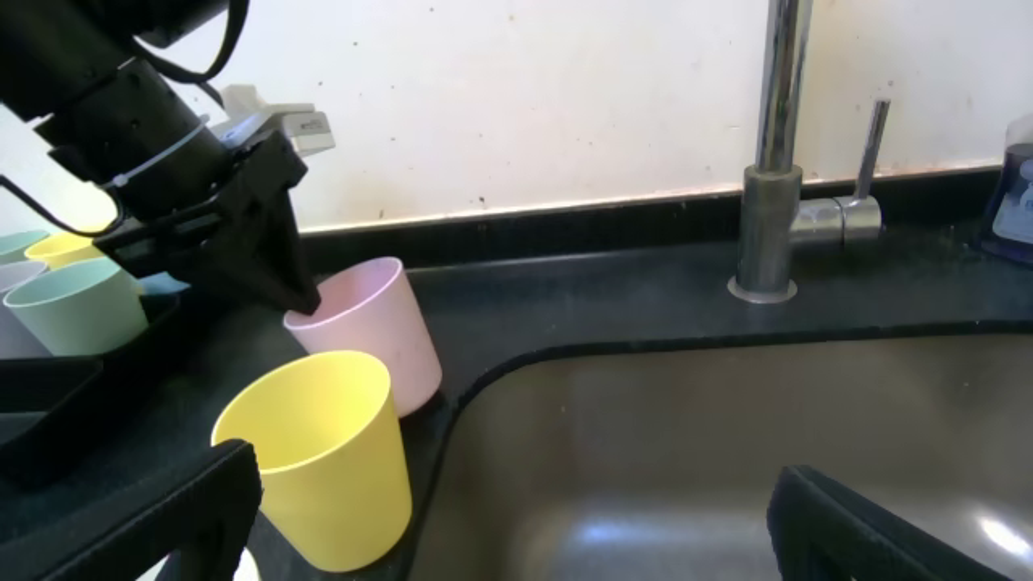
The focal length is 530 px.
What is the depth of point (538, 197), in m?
0.49
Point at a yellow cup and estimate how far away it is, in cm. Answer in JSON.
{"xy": [313, 417], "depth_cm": 26.8}
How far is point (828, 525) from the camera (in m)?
0.08
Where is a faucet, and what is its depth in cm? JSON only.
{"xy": [783, 223], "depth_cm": 37.1}
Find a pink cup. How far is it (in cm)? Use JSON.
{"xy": [367, 320], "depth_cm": 29.2}
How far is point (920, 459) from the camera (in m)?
0.40
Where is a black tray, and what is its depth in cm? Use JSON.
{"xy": [70, 396], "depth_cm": 34.3}
